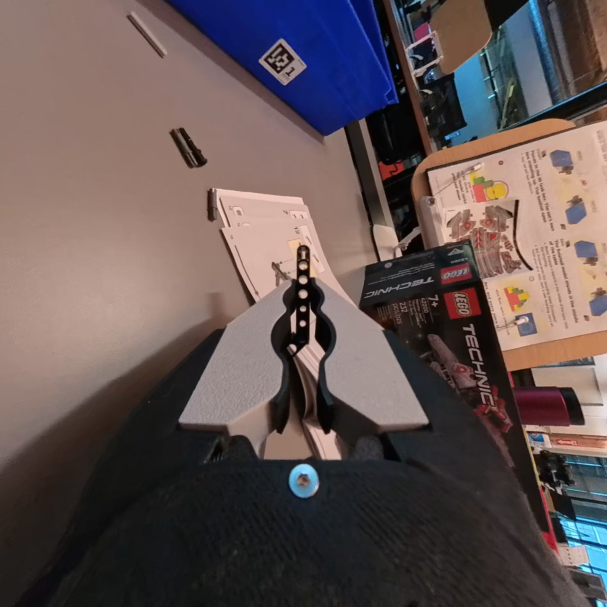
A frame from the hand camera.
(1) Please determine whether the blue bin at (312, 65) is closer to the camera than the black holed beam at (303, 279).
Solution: nope
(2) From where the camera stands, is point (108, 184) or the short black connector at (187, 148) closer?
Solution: point (108, 184)
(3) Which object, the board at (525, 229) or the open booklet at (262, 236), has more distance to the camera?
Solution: the board
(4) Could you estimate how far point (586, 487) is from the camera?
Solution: 4495 mm
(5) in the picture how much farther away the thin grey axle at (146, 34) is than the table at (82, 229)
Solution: 47 mm
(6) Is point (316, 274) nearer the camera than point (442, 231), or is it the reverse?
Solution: point (316, 274)
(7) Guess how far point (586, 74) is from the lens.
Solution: 4344 mm
